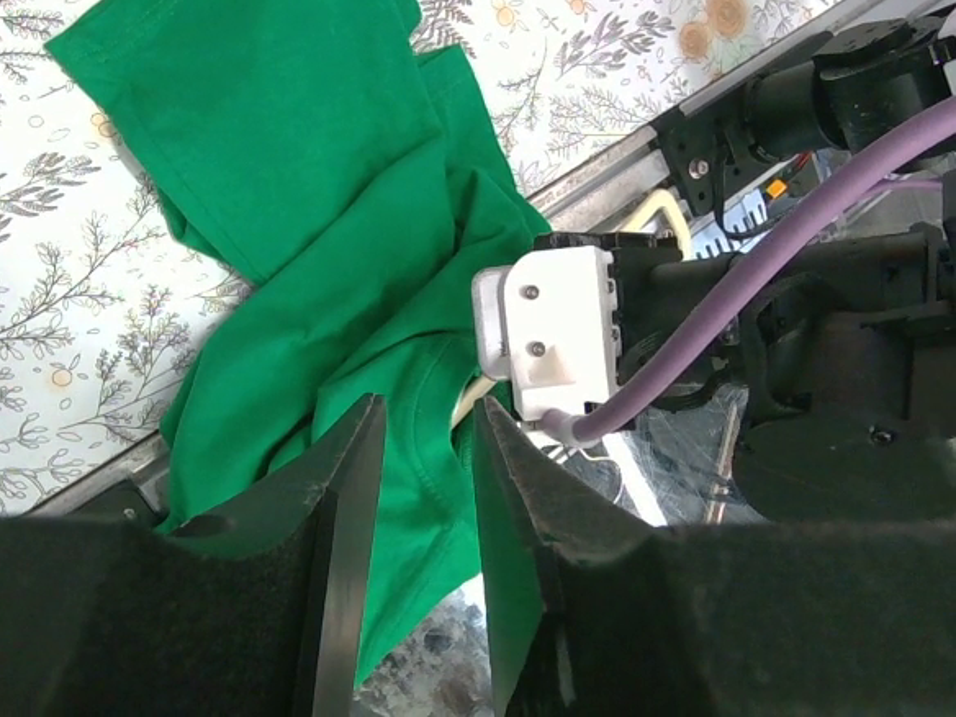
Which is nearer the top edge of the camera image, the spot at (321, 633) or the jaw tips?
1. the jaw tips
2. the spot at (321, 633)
1. the jaw tips
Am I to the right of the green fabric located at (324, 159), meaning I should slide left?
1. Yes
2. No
1. Yes
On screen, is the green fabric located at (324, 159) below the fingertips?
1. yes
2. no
2. no
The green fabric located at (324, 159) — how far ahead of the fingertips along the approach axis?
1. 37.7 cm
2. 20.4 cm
2. 20.4 cm
